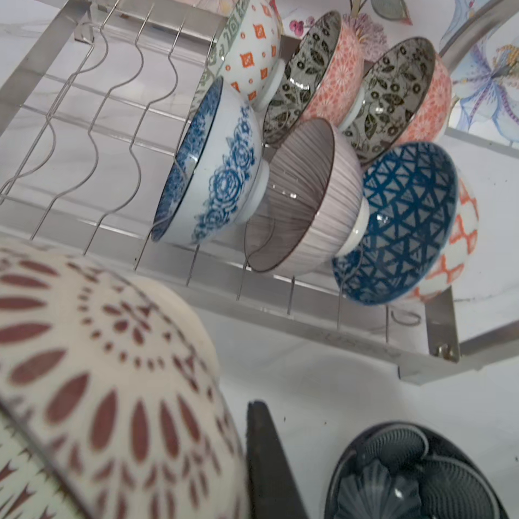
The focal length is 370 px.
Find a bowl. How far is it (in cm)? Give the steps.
Position in the image: (213, 191)
Edge pixels: (194, 243), (247, 101)
Apparent size = sqrt((247 - 194)^2 + (243 - 101)^2) = 152 px
Real size: about 9.1 cm
Depth = focal length * real size / apparent size = 370 * 9.1 / 152 = 22.2 cm
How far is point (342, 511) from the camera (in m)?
0.229
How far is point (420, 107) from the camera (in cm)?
27.5
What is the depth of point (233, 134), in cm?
21.6
